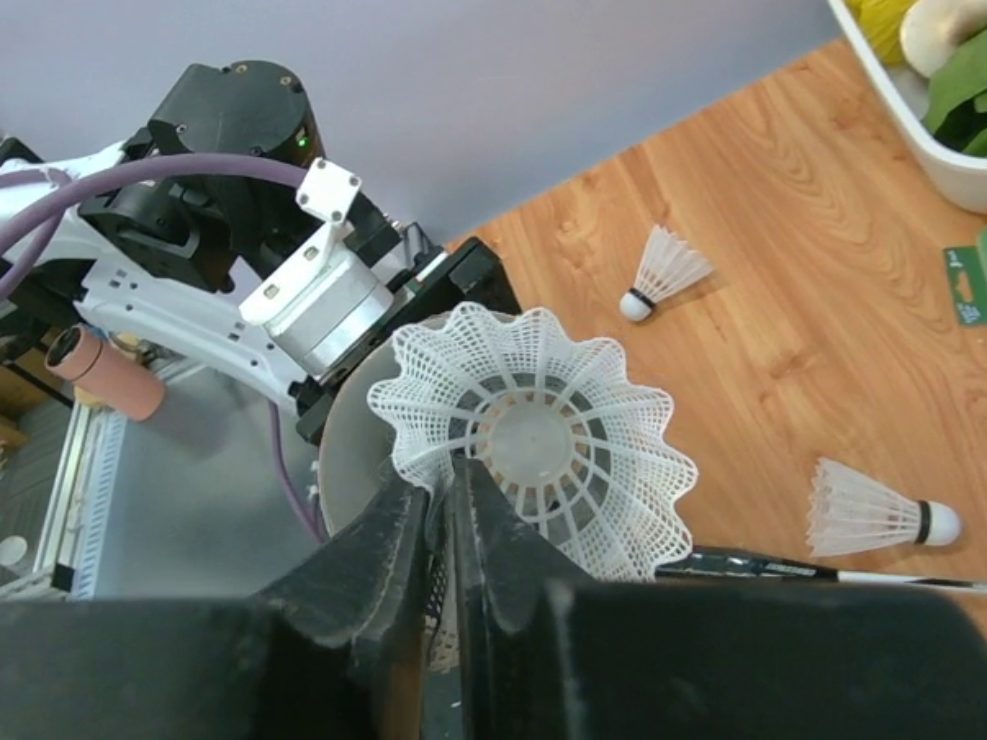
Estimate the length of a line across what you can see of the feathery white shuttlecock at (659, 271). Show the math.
Physical span ≈ 7.8 cm
Edges: (620, 311), (687, 244)
Span in the image = sqrt((687 - 620)^2 + (311 - 244)^2) = 95 px
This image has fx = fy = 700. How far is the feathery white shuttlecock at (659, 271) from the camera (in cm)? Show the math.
Depth = focal length * physical span / span in the image = 700 * 7.8 / 95 = 57.5 cm
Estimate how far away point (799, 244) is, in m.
0.579
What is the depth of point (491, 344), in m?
0.154
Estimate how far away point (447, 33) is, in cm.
68.1
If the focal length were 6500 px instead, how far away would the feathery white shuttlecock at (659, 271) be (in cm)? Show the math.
Depth = focal length * physical span / span in the image = 6500 * 7.8 / 95 = 533.7 cm
